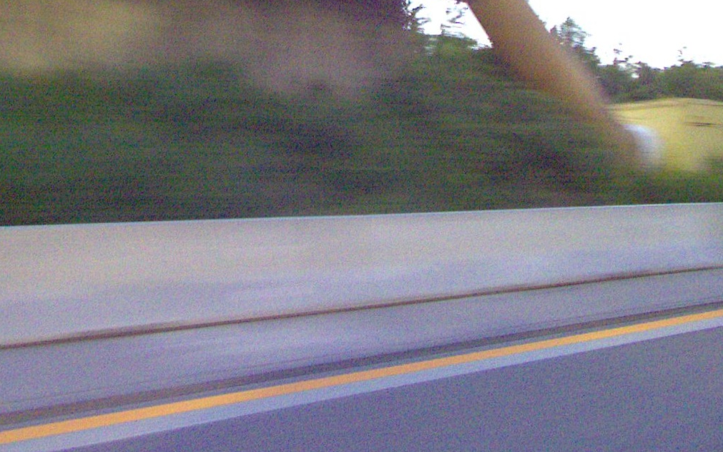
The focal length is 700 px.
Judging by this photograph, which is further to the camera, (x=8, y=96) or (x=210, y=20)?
(x=210, y=20)

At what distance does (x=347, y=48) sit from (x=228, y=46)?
2.53m

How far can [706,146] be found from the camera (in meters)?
18.9

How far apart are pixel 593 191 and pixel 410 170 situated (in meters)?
4.26

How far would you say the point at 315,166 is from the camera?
10676 mm

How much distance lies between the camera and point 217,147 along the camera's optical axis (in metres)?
9.36

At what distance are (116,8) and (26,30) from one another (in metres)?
1.46

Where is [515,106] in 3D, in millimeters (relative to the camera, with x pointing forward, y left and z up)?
(13845, -3014, 2272)

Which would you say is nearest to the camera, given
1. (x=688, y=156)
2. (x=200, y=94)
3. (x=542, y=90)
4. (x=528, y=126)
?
(x=200, y=94)

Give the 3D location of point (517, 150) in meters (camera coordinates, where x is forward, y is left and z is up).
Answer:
(12.71, -2.77, 1.31)

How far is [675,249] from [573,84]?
742 cm

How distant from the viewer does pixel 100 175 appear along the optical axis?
8035 millimetres

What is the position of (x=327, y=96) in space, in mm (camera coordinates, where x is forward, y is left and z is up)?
(12266, 596, 2185)

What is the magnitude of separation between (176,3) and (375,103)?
3835mm

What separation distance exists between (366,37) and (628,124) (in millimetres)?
8723

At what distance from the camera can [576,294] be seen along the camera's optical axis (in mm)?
7495

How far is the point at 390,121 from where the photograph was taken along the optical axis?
11.4 meters

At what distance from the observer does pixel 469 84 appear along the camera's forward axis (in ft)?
50.1

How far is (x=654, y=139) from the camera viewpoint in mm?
18894

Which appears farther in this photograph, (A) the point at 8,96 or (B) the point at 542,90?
(B) the point at 542,90

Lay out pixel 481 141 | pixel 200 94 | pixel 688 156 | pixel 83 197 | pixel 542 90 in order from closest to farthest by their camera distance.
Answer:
pixel 83 197 < pixel 200 94 < pixel 481 141 < pixel 542 90 < pixel 688 156

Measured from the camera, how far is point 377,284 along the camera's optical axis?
22.0 feet
